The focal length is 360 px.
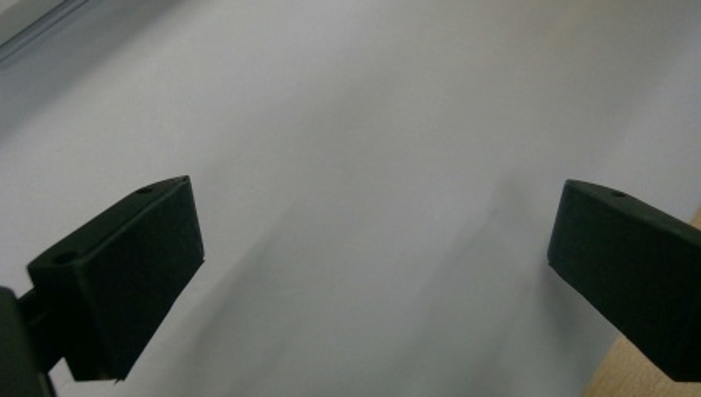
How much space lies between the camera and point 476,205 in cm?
12.1

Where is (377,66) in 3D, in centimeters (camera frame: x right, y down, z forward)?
(1.1, -5.4, 14.6)

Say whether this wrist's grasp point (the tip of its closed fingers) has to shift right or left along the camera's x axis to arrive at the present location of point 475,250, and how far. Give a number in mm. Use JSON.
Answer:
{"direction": "right", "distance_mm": 30}

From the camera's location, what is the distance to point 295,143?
135 mm

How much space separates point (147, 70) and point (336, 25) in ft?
0.274

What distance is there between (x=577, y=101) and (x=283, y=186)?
0.373ft

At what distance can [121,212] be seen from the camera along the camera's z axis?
0.072 metres

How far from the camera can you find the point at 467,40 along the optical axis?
148 millimetres

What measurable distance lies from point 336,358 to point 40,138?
0.146 m

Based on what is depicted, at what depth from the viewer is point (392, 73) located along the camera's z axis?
0.144 metres

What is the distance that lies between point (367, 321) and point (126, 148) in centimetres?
11.3

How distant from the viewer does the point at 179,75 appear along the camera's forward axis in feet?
0.496

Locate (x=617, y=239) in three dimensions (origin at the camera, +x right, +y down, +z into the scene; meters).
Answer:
(0.053, 0.008, 0.070)

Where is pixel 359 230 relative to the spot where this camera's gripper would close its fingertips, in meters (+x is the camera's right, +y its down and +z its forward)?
(-0.007, 0.009, 0.009)

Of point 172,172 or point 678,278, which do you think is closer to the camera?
point 678,278

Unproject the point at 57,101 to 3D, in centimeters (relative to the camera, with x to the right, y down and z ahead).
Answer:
(-12.4, -4.1, 15.0)

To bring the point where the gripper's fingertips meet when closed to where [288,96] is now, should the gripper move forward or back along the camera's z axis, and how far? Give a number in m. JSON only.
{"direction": "forward", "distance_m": 0.032}

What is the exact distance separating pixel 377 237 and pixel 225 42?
0.361 feet

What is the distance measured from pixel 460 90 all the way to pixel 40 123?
0.171 m

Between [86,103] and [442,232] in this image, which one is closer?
[442,232]

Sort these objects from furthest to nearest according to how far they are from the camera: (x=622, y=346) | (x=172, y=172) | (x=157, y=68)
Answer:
1. (x=157, y=68)
2. (x=172, y=172)
3. (x=622, y=346)

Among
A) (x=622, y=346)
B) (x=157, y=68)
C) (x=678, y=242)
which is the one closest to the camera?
(x=678, y=242)

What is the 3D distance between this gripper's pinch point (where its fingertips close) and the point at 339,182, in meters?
0.022

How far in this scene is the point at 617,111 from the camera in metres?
0.131

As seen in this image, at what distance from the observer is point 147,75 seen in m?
0.152

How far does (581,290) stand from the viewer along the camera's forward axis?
0.080 m

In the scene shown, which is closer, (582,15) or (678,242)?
(678,242)
